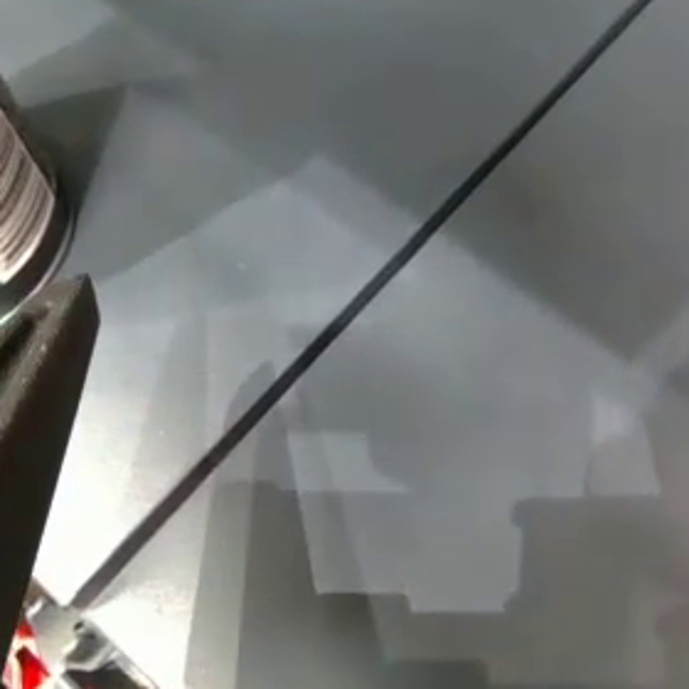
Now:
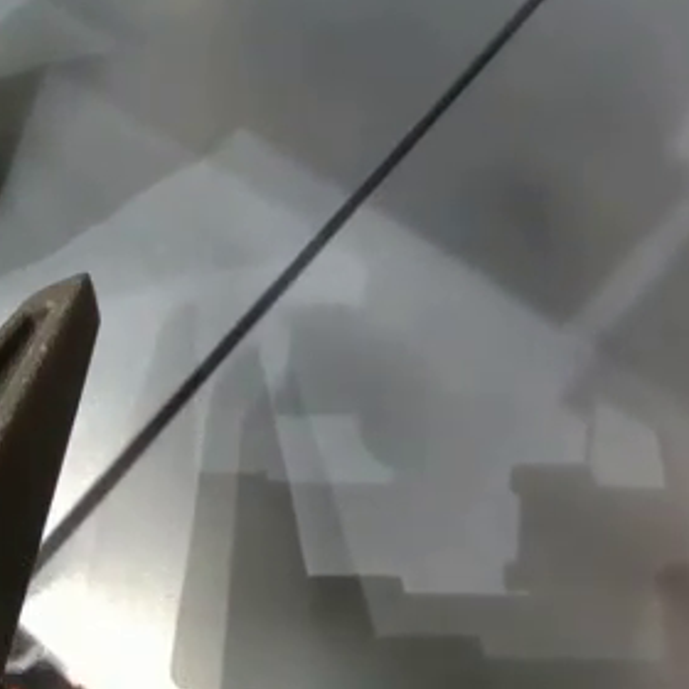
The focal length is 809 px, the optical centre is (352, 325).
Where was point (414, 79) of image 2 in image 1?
[486, 114]
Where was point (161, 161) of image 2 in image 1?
[239, 182]
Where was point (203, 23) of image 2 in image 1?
[282, 49]
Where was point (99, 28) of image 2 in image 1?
[182, 50]
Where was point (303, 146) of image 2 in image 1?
[378, 174]
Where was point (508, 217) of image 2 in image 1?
[576, 253]
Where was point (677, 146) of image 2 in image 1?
out of view
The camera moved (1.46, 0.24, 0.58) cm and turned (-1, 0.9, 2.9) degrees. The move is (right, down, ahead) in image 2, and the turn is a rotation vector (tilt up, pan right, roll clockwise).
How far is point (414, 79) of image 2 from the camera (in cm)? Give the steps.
Match in image 1: (486, 114)
Lens distortion: small
Without the rotation = (486, 114) rotated by (1, -0.9, -2.9) degrees = (462, 93)
Parallax in x = 462 - 414 = 48 px
Pixels from centre = 462 - 352 = 110 px
Depth = (focal length × move right - pixels from centre × move ahead) / parallax = (809 × 1.46 - 110 × 0.58) / 48 = (1181.14 - 63.8) / 48 = 1117.34 / 48 = 23.3 cm
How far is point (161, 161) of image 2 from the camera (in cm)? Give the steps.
Match in image 1: (239, 182)
Lens distortion: small
Without the rotation = (239, 182) rotated by (1, -0.9, -2.9) degrees = (218, 173)
Parallax in x = 218 - 161 = 57 px
Pixels from centre = 218 - 352 = -134 px
Depth = (focal length × move right - pixels from centre × move ahead) / parallax = (809 × 1.46 - (-134) × 0.58) / 57 = (1181.14 - (-77.72)) / 57 = 1258.86 / 57 = 22.1 cm
